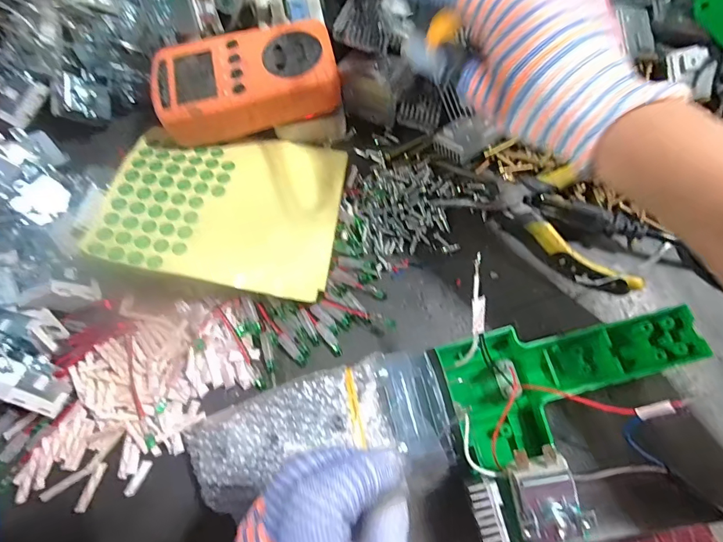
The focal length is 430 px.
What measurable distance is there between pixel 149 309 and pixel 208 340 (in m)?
0.050

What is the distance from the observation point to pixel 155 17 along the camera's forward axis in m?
0.302

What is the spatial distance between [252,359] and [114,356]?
9.6 centimetres

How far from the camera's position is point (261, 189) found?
30.8cm

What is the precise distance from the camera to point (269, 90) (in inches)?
11.53

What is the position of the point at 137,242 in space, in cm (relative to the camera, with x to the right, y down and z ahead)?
(-14.6, -1.9, 28.0)

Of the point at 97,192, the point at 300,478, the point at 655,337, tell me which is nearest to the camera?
the point at 300,478

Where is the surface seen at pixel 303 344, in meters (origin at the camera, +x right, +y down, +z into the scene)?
(-0.040, 0.051, 0.295)

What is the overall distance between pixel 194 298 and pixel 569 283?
0.867 ft

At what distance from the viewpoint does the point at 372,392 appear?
0.260m

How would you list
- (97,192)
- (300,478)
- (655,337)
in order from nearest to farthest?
(300,478), (655,337), (97,192)

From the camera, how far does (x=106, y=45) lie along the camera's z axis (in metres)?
0.344

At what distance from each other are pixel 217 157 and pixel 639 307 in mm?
319

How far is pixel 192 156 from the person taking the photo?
316 millimetres

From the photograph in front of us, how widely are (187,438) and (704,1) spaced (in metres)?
0.444

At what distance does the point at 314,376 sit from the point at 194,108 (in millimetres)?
197

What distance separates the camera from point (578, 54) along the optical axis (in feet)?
0.666

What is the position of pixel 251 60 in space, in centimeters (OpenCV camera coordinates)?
(-7.7, -14.7, 30.1)

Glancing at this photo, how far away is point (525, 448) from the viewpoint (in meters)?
0.262

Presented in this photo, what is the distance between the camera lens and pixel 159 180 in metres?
0.301

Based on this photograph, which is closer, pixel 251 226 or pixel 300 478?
pixel 300 478

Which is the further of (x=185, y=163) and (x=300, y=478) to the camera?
(x=185, y=163)

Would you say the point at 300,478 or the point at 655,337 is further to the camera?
the point at 655,337
